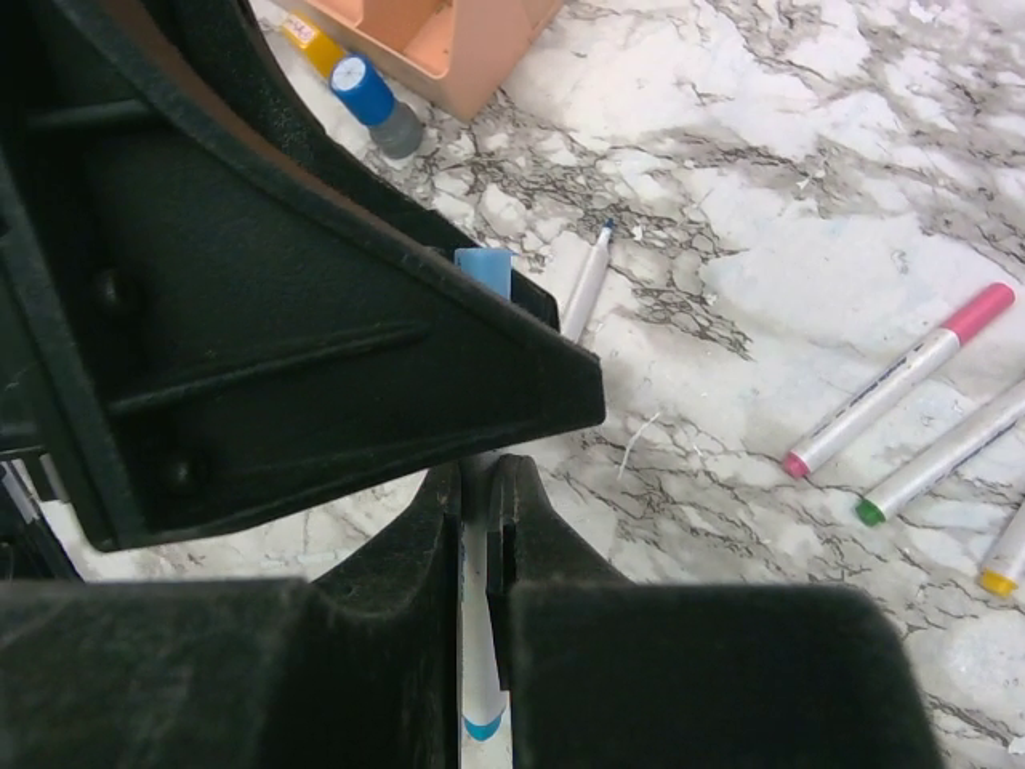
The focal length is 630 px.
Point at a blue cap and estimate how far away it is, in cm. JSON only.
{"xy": [354, 80], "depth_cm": 35.3}
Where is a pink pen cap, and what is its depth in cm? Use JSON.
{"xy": [995, 297], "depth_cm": 27.3}
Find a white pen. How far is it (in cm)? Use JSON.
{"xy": [963, 441], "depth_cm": 26.5}
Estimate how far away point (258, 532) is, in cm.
38.5
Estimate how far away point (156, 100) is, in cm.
8.2
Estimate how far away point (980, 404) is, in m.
0.275
